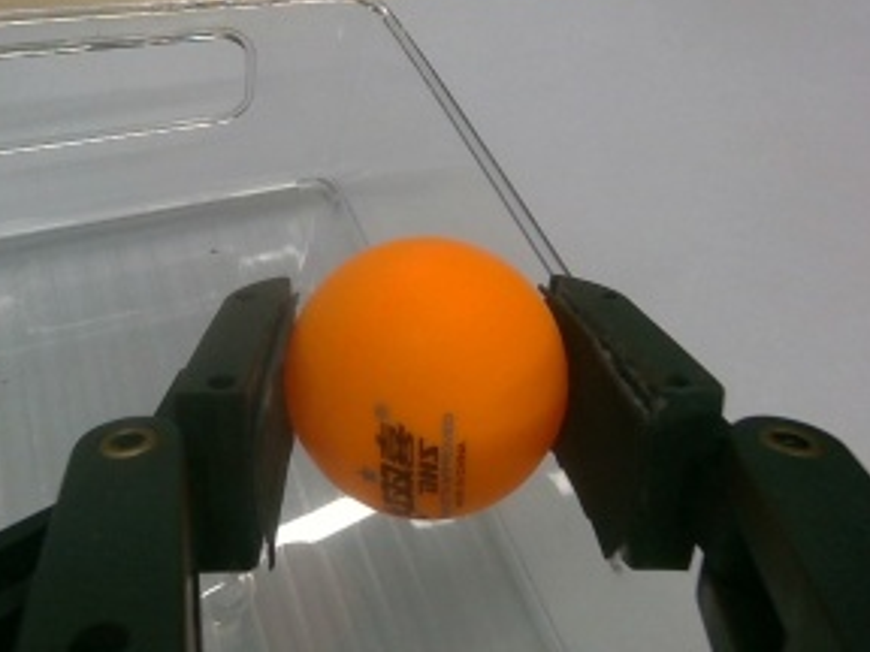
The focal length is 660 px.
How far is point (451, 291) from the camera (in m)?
0.07
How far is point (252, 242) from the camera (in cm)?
22.7
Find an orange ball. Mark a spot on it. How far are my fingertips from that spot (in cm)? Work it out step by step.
Where the fingertips would meet: at (412, 333), depth ≈ 11.4 cm
Orange ball: at (424, 357), depth ≈ 7.1 cm
Forward = object depth - fingertip depth = 7.1 - 11.4 = -4.3 cm
Right of the fingertips ≈ -0.2 cm
Down from the fingertips ≈ 0.0 cm
Total distance = √(forward² + right² + down²) = √((-4.3)² + (-0.2)² + 0.0²) = 4.3 cm
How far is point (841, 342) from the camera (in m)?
0.25
